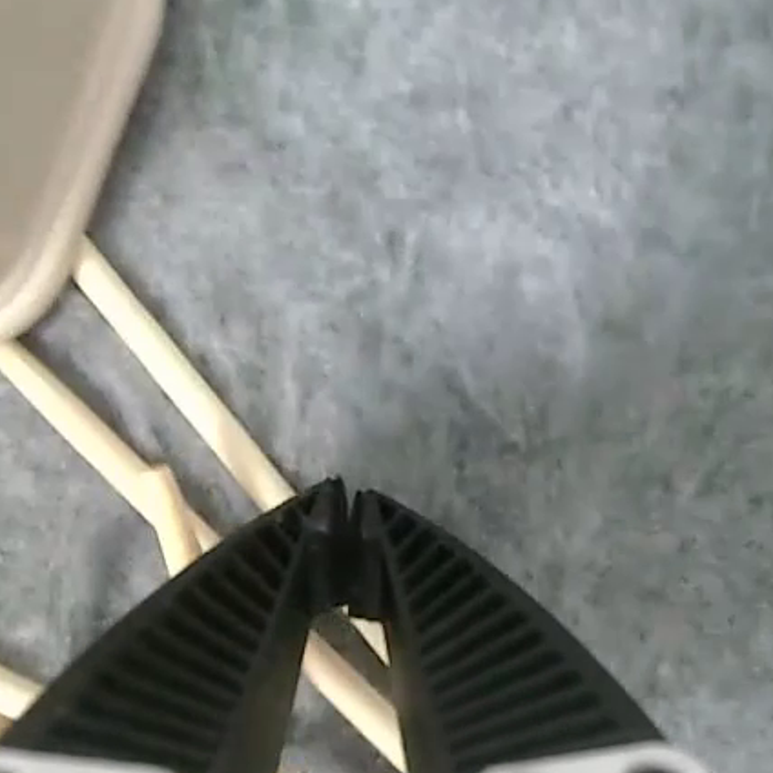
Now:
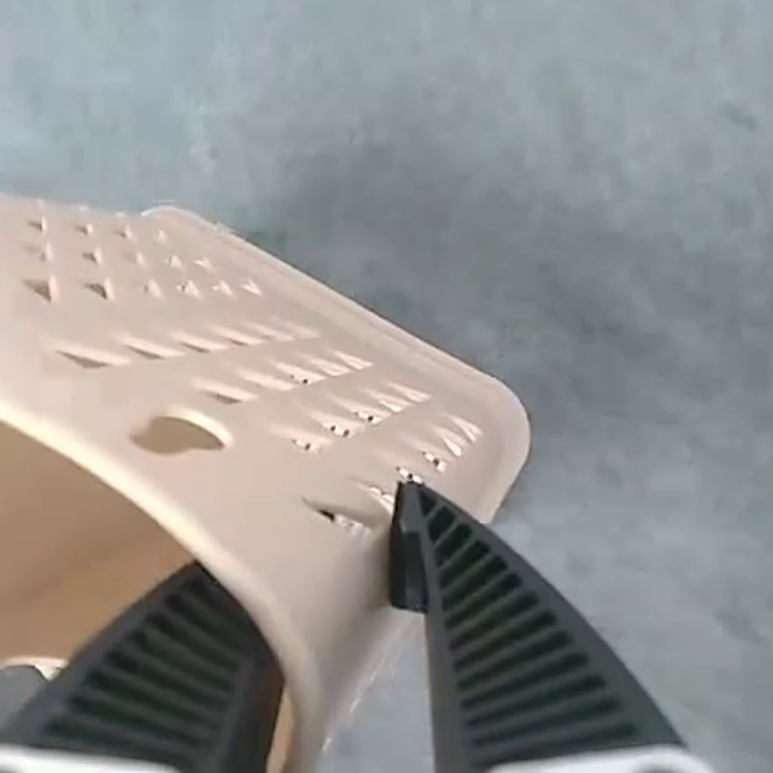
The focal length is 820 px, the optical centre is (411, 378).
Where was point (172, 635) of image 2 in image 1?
on the gripper
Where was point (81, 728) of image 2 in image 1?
on the gripper
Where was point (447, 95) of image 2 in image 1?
out of view
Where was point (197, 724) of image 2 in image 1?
on the gripper
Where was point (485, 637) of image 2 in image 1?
on the gripper
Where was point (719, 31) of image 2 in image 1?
out of view
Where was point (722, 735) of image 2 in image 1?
out of view
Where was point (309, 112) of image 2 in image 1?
out of view
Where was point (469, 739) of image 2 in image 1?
on the gripper
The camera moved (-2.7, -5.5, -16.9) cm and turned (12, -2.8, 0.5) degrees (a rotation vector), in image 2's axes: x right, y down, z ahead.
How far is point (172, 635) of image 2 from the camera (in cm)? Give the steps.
Same point in image 1: it moves with the camera, so can't triangulate
Depth by eye ~ 9.5 cm
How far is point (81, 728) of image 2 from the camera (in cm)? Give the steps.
Same point in image 1: it moves with the camera, so can't triangulate
Depth by eye ~ 8.0 cm
